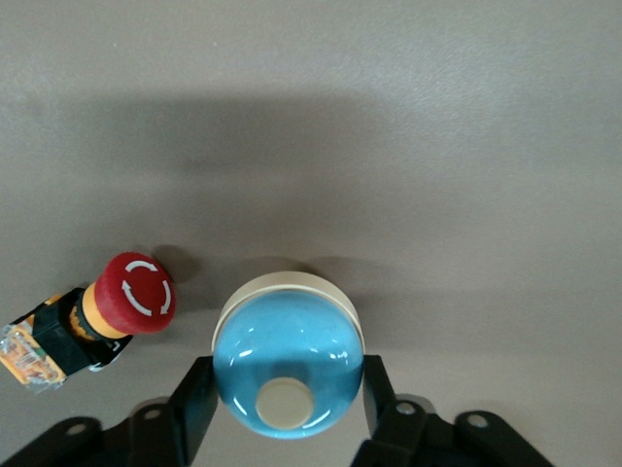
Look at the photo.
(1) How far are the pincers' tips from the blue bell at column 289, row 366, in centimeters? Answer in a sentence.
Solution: Distance from the claw tips to the blue bell at column 289, row 366 is estimated at 4.3 cm.
